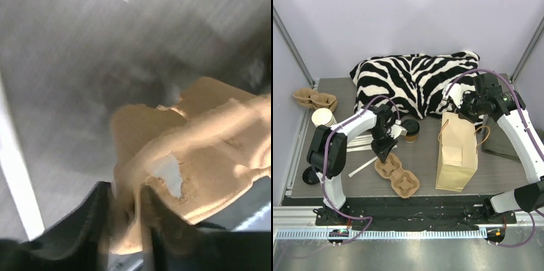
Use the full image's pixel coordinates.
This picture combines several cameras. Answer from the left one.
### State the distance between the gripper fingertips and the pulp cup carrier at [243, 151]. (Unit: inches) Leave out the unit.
2.4

